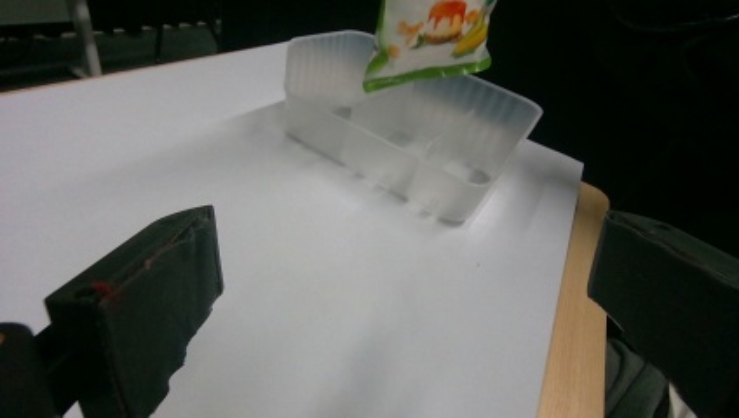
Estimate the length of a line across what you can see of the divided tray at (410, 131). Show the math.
Physical size ≈ 25.1 cm
Opposite edges: (287, 54), (502, 170)
Size in the image = √((502 - 287)² + (170 - 54)²) = 244 px
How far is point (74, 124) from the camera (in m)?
0.328
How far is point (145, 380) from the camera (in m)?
0.063
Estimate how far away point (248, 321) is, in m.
0.223
